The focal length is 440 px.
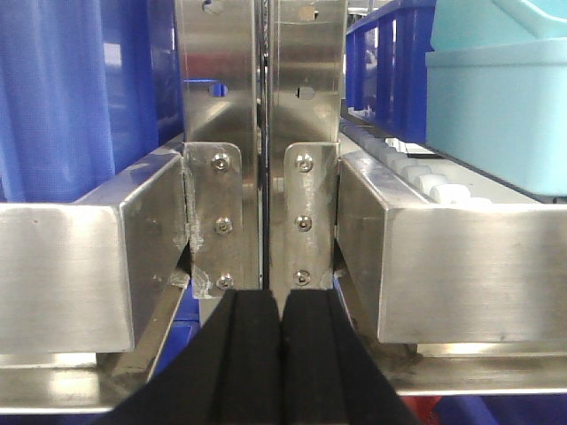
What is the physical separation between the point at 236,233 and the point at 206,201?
0.03 meters

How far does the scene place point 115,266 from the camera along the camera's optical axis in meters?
0.19

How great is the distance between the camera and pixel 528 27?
295mm

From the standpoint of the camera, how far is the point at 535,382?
0.773ft

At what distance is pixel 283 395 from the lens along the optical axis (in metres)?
0.07

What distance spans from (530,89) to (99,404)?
0.32m

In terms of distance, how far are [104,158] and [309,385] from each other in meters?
0.22

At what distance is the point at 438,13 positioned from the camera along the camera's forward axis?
45.3 centimetres

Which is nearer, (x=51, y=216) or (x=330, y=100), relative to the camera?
(x=51, y=216)

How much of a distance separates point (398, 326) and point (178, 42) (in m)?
0.21

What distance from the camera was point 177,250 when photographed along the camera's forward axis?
0.30 meters

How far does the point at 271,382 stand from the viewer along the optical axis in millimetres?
76

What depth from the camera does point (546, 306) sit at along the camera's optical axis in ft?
0.64

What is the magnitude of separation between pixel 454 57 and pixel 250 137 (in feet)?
0.76

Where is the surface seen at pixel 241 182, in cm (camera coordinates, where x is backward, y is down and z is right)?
(-30.7, -0.7, -2.3)

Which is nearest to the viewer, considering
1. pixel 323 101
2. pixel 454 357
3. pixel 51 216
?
pixel 51 216

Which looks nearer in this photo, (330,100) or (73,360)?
(73,360)

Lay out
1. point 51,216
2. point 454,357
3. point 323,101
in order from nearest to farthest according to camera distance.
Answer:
1. point 51,216
2. point 454,357
3. point 323,101

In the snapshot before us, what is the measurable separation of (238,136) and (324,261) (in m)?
0.12

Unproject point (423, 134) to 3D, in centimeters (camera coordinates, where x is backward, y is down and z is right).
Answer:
(-51.3, -6.9, 17.4)

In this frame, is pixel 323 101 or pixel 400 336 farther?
pixel 323 101

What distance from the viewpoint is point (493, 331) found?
0.20m

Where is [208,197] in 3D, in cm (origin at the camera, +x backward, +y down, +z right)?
(-31.4, 0.3, -4.7)
